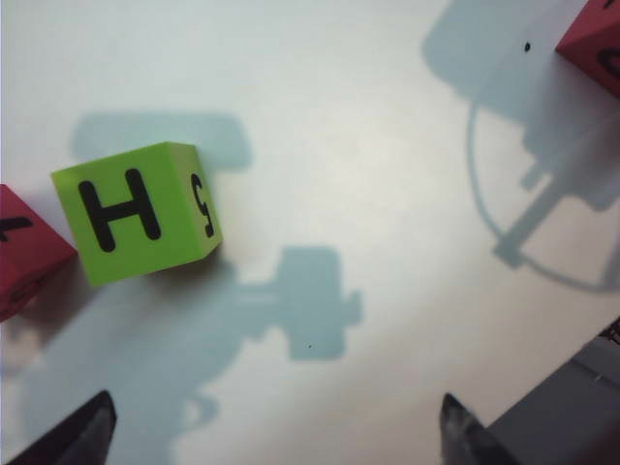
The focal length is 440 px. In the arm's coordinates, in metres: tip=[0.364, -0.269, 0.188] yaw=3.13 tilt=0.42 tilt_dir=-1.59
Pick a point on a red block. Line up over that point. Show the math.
Red block: at (33, 252)
Where the gripper would land: (300, 278)
Gap right in the picture ≈ -0.123 m
Gap up in the picture ≈ 0.016 m
Picture right, in the arm's axes = (cos(yaw), sin(yaw)) = (cos(3.13), sin(3.13)) = (-1.000, 0.012)
Picture up, in the arm's axes = (-sin(yaw), cos(yaw)) = (-0.012, -1.000)
Move = gap right * picture right + gap up * picture up = -0.123 * (-1.000, 0.012) + 0.016 * (-0.012, -1.000) = (0.123, -0.017) m
New position = tip + move = (0.364, -0.269) + (0.123, -0.017) = (0.487, -0.286) m
Distance to move = sqrt(0.123^2 + (-0.017)^2) = 0.124 m
Lined up before moving (within 0.02 m)? 0.124 >= 0.02, so no
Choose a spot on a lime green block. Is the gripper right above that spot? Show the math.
Lime green block: at (139, 205)
Where the gripper would land: (300, 278)
Gap right in the picture ≈ -0.066 m
Gap up in the picture ≈ 0.040 m
Picture right, in the arm's axes = (cos(yaw), sin(yaw)) = (cos(3.13), sin(3.13)) = (-1.000, 0.012)
Picture up, in the arm's axes = (-sin(yaw), cos(yaw)) = (-0.012, -1.000)
Move = gap right * picture right + gap up * picture up = -0.066 * (-1.000, 0.012) + 0.040 * (-0.012, -1.000) = (0.066, -0.041) m
New position = tip + move = (0.364, -0.269) + (0.066, -0.041) = (0.430, -0.310) m
Distance to move = sqrt(0.066^2 + (-0.041)^2) = 0.078 m
Lined up (within 0.02 m)? 0.078 >= 0.02, so no
